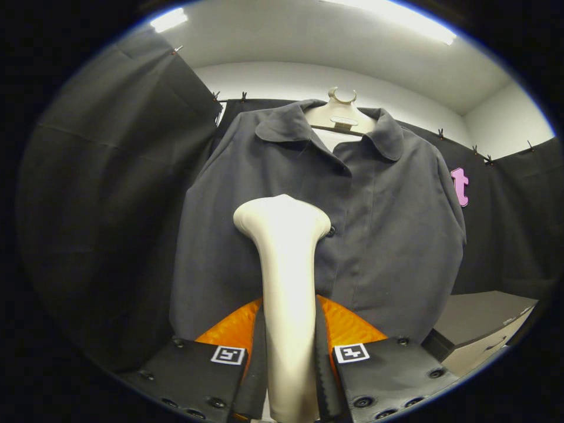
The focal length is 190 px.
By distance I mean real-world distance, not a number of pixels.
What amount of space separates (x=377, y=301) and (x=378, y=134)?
11.13 inches

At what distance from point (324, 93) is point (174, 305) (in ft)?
6.761

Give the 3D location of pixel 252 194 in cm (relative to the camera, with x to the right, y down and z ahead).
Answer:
(-4.1, -2.8, 26.9)

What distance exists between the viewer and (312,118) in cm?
32.4

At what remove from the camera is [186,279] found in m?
0.217

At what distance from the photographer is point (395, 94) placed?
1465 mm

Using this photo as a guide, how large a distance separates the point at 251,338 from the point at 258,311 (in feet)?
0.100

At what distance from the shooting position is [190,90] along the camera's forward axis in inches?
30.68

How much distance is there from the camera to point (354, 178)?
0.260 meters

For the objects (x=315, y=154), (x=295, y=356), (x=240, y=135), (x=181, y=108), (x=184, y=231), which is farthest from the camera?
(x=181, y=108)

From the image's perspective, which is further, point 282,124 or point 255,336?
point 282,124

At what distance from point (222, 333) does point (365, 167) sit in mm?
284

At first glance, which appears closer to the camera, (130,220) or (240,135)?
(240,135)

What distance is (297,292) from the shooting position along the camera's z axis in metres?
0.110

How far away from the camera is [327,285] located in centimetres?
22.5

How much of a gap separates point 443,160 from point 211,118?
1294 millimetres

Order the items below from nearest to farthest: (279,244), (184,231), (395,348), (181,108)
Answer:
(395,348) < (279,244) < (184,231) < (181,108)

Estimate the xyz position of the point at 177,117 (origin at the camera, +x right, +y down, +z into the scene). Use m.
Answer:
(-0.531, -0.546, 0.756)

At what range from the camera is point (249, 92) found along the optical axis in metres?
1.636

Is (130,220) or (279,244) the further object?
(130,220)

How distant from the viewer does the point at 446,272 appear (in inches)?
7.69

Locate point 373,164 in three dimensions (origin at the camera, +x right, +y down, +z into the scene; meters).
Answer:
(0.139, -0.083, 0.263)

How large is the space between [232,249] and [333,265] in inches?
5.32
